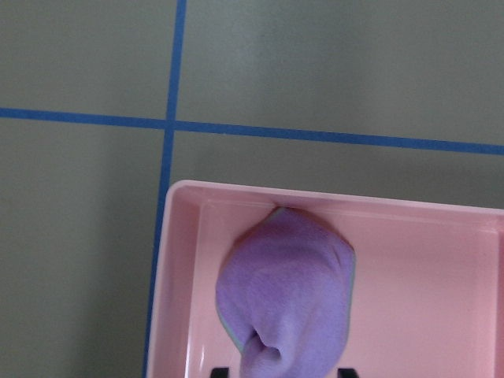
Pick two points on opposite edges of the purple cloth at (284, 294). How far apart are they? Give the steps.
True size ≈ 12.6 cm
Endpoints: (217, 288), (349, 301)
Size in the image = √((349 − 217)² + (301 − 288)²) = 133 px
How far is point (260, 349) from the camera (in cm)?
32.6
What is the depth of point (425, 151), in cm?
37.6
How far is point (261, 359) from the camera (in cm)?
29.6
